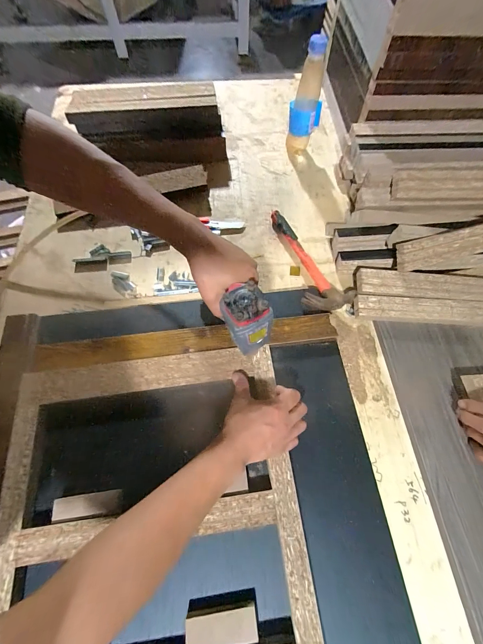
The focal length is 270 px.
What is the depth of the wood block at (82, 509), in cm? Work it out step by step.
Endpoints: (51, 511), (121, 502)
Actual span: about 9.1 cm
Apparent span = sqrt((121 - 51)^2 + (511 - 502)^2) = 71 px
Distance = focal length * actual span / apparent span = 270 * 9.1 / 71 = 34.6 cm
